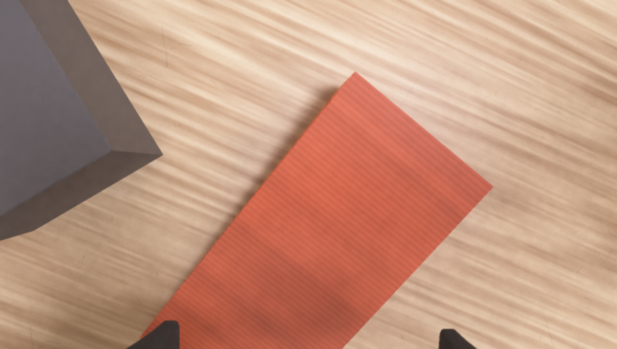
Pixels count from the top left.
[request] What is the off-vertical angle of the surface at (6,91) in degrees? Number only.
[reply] 90
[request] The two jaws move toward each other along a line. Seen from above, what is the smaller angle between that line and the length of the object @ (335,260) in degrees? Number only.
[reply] 53
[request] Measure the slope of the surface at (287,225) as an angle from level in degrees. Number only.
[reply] 13
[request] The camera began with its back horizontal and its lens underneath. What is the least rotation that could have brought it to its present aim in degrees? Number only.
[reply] 6
